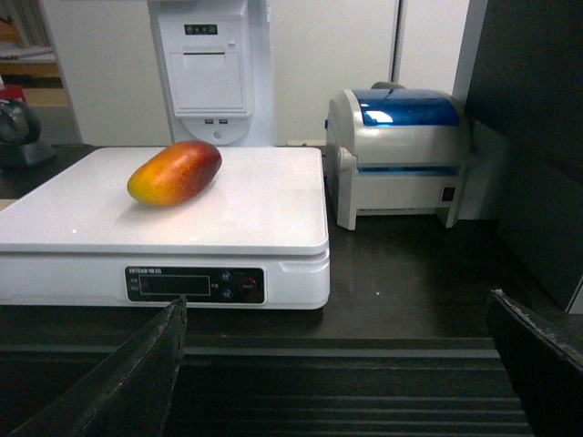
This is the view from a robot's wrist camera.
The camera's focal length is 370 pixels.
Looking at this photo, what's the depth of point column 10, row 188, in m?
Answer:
Maybe 0.663 m.
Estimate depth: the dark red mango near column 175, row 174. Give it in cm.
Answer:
Close to 37.7 cm.
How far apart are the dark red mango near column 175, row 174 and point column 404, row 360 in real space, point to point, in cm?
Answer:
Roughly 30.3 cm.
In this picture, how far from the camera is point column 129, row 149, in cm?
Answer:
The camera is 57.9 cm from point column 129, row 149.
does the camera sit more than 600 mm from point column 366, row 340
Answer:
No.
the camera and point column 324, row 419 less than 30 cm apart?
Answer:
No.
